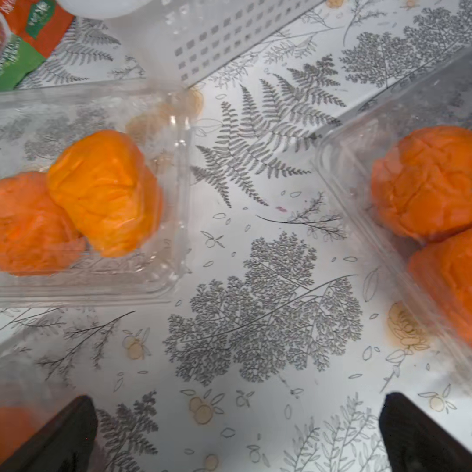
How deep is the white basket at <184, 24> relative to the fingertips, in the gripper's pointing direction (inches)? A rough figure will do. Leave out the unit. 7
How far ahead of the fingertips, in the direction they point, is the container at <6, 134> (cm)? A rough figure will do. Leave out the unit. 22
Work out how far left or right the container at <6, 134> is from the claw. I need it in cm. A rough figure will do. left: 21
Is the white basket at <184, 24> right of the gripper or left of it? left
